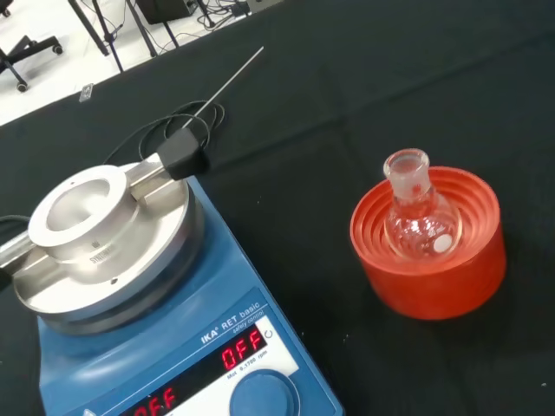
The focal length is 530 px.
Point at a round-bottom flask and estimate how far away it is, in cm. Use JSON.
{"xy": [421, 217], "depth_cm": 33.2}
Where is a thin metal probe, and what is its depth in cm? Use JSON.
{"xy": [231, 79], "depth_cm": 66.9}
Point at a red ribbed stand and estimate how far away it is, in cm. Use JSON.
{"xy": [434, 277], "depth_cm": 31.3}
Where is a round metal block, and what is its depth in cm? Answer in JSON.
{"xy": [96, 235], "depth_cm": 35.2}
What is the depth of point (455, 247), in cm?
32.9
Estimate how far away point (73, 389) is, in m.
0.339
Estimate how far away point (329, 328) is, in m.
0.368
